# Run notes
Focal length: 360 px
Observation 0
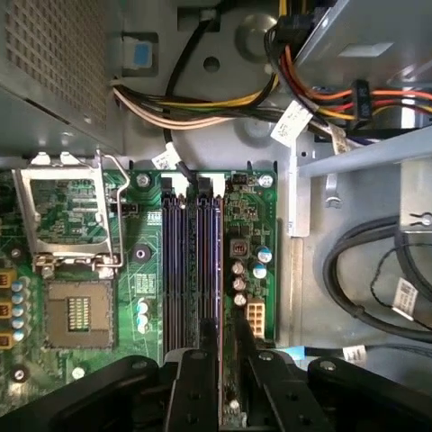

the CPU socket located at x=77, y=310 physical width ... 40 millimeters
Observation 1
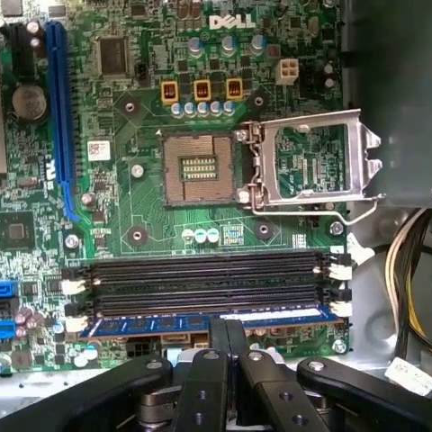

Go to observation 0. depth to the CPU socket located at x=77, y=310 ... 213 millimeters
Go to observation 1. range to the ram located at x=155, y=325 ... 190 millimeters
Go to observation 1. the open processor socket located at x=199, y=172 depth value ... 208 millimeters
